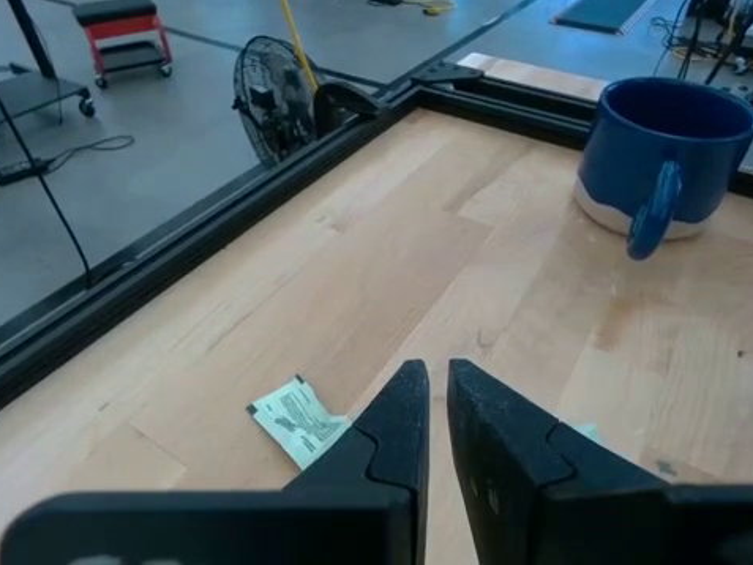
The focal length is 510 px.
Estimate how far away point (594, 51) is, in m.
3.094
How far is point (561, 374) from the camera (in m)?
0.293
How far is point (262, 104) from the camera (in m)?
1.614
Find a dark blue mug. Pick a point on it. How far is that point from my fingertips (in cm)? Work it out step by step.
Where the fingertips would meet: pixel (433, 375), depth ≈ 11.0 cm
Dark blue mug: pixel (662, 155), depth ≈ 32.8 cm
Forward = object depth - fingertip depth = 32.8 - 11.0 = 21.8 cm
Right of the fingertips ≈ 16.8 cm
Down from the fingertips ≈ -10.3 cm
Straight-line distance = sqrt(forward^2 + right^2 + down^2) = sqrt(21.8^2 + 16.8^2 + (-10.3)^2) = 29.4 cm
